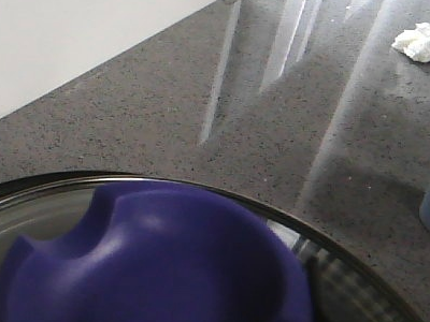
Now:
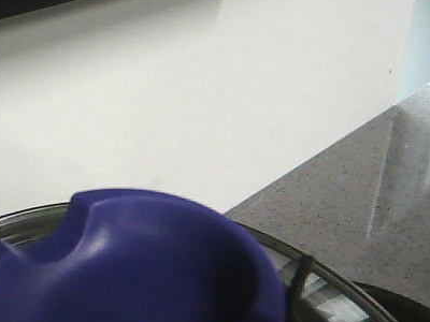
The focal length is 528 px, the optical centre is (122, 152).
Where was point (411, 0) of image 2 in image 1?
out of view
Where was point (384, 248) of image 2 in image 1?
[209, 142]
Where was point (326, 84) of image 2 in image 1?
out of view
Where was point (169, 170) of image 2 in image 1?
out of view
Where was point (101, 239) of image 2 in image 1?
moved
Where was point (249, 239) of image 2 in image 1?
on the gripper
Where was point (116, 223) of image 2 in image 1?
moved
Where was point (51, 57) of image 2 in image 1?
out of view
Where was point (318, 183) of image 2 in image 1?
[146, 69]
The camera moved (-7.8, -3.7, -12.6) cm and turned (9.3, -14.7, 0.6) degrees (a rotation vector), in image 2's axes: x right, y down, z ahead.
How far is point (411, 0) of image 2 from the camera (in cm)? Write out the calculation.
In image 1: out of view, so can't triangulate
Depth: about 72.8 cm
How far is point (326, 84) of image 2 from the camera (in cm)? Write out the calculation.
In image 1: out of view, so can't triangulate
Depth: about 66.3 cm
